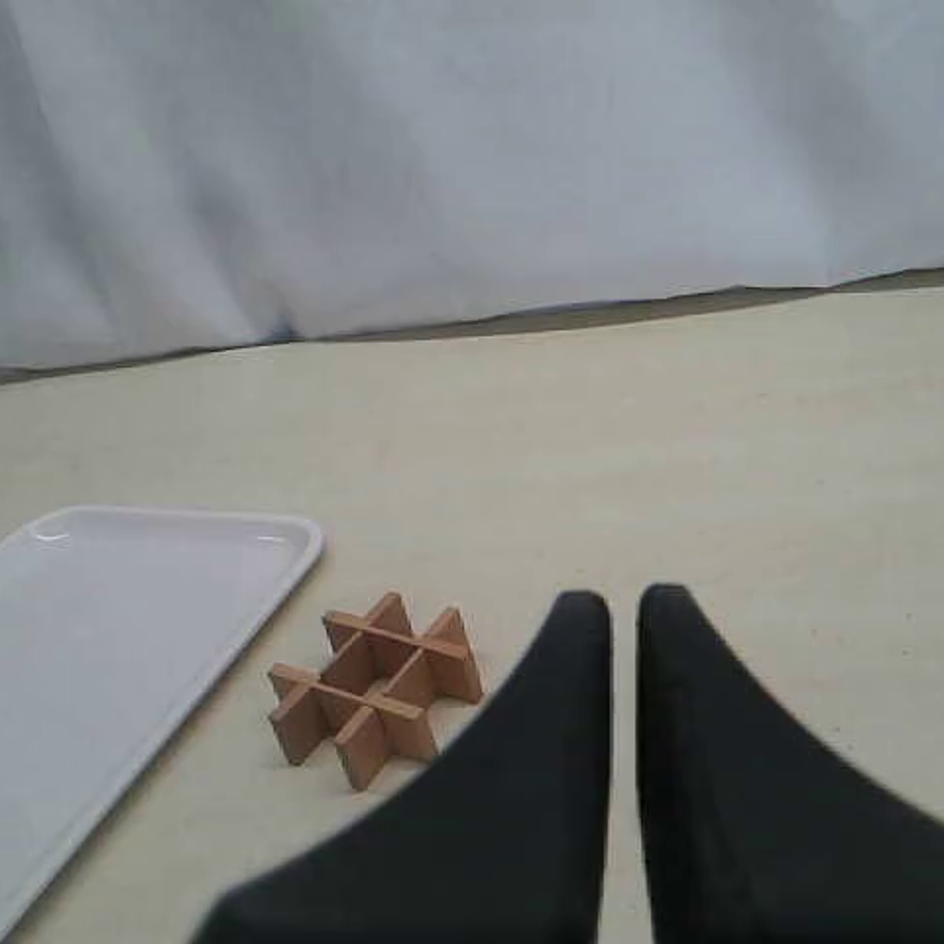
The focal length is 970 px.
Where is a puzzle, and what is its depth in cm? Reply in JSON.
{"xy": [366, 703], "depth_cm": 36.4}
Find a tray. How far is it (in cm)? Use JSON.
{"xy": [105, 618], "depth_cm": 47.4}
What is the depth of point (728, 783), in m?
0.072
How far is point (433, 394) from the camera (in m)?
0.639
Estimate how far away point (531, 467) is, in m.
0.540
